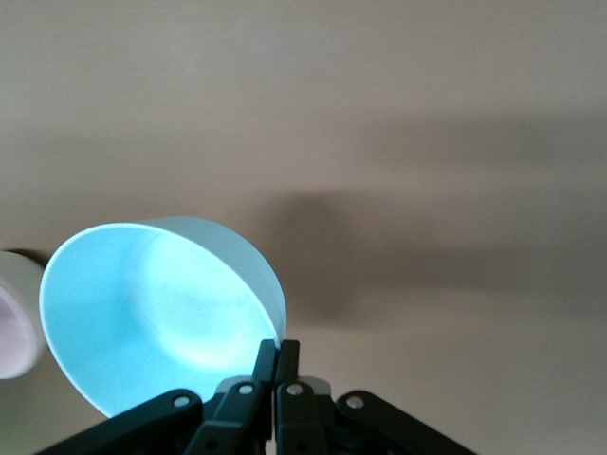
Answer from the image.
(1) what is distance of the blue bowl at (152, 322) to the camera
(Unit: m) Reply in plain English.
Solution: 0.204 m, roughly.
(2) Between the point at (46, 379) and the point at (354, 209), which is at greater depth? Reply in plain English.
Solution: The point at (46, 379) is deeper.
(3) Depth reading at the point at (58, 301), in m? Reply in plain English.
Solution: 0.169 m, roughly.
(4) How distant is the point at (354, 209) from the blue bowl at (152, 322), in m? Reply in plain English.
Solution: My estimate is 0.154 m.
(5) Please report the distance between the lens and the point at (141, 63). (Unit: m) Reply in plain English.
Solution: It's 0.261 m away.
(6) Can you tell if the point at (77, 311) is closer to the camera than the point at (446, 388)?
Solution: Yes.
